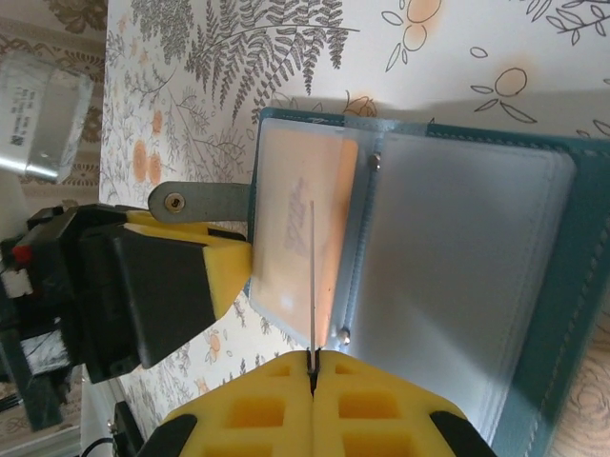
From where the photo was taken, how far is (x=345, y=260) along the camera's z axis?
5.72 inches

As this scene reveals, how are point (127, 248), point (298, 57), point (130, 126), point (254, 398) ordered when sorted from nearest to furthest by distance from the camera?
point (254, 398)
point (127, 248)
point (298, 57)
point (130, 126)

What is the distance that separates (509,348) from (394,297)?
1.59 inches

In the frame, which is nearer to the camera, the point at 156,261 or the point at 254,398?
the point at 254,398

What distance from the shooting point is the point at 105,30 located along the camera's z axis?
460 millimetres

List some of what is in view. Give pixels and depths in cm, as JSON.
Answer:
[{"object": "thin leaf", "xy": [312, 275], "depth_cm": 15.4}]

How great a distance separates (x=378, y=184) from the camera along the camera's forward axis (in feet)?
0.446

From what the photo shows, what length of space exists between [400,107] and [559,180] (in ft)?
0.203

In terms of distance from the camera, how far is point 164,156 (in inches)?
11.89

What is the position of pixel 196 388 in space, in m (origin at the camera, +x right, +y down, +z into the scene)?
(-0.084, 0.122, 0.281)

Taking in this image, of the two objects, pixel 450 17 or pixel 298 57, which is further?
pixel 298 57

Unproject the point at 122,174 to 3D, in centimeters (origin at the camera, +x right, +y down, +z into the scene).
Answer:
(-19.5, -5.6, 39.0)

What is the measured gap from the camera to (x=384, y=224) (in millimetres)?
135

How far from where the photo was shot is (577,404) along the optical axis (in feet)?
0.323

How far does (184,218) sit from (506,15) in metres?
0.145

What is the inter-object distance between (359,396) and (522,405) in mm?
65

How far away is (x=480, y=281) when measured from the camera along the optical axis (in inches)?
4.19

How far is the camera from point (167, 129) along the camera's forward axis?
0.296 metres
